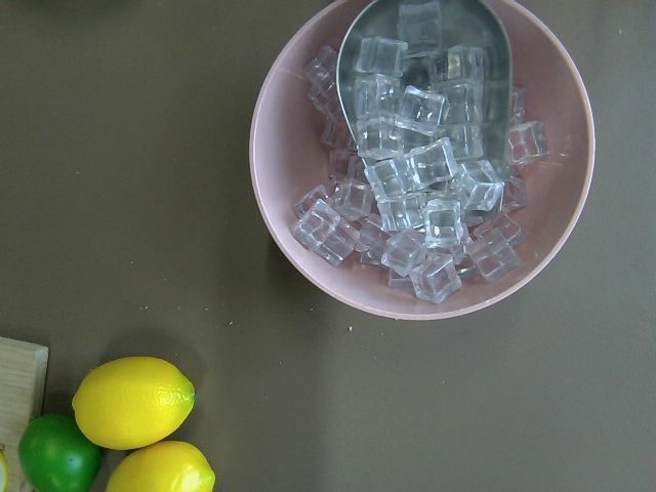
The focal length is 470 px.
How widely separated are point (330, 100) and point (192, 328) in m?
0.215

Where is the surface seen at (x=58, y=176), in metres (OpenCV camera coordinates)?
(-0.227, -0.057, 0.398)

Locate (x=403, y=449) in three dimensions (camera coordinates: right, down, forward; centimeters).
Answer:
(5.9, 16.5, 38.1)

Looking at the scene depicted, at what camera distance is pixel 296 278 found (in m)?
0.383

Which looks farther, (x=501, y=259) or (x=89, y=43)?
(x=89, y=43)

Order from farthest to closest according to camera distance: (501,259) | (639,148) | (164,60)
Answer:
(164,60), (639,148), (501,259)

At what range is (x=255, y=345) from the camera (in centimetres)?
38.9

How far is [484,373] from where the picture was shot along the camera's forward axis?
372mm

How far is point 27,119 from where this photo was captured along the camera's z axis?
0.399 m

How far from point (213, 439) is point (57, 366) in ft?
0.487

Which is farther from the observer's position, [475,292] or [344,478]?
[344,478]

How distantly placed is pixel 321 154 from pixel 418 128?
0.096m

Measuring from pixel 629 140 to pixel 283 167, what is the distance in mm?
260

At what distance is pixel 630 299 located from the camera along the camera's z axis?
1.179 ft

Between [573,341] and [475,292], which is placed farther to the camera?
[573,341]

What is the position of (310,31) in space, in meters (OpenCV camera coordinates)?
(-0.011, -0.127, 0.282)

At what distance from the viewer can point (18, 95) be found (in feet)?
1.307

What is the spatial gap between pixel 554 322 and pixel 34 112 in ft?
1.497

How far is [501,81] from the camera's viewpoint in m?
0.270

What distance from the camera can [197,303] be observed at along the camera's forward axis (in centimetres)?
39.2

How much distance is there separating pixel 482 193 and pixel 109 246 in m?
0.300

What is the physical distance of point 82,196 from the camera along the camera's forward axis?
0.397 m

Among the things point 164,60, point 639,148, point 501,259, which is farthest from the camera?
point 164,60
